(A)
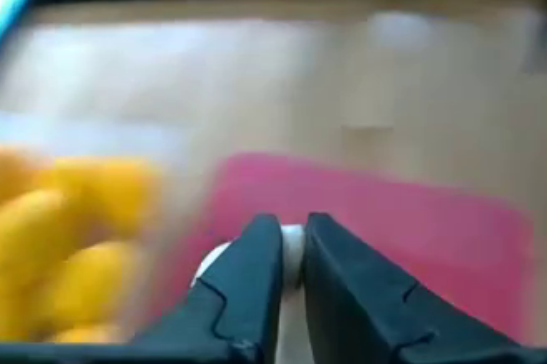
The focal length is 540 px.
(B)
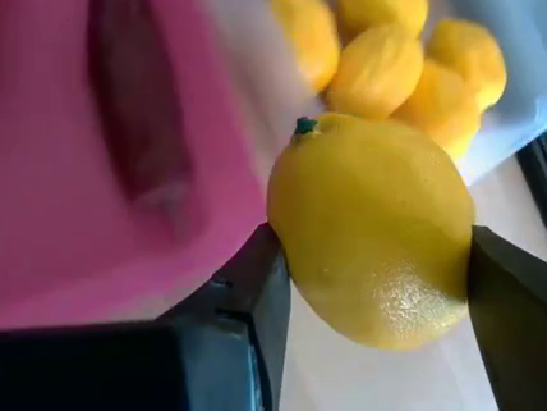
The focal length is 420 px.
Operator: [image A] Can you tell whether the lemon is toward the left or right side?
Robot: Left.
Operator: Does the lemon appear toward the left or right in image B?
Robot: Right.
